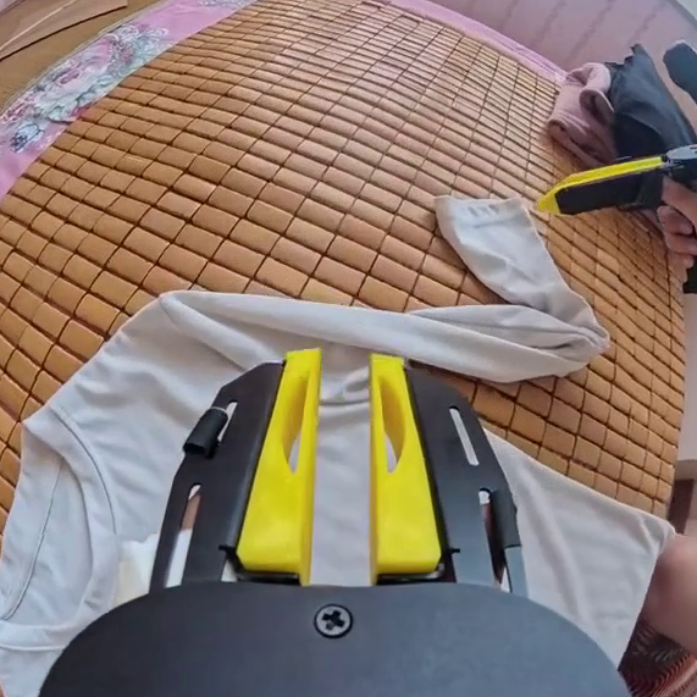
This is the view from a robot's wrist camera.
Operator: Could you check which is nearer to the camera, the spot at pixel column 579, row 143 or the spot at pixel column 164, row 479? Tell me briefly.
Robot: The spot at pixel column 164, row 479 sits closer.
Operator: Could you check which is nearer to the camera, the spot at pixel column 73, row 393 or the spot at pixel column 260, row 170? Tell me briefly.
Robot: The spot at pixel column 73, row 393 sits closer.
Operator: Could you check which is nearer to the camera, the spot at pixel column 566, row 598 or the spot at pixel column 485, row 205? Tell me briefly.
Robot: The spot at pixel column 566, row 598 sits closer.
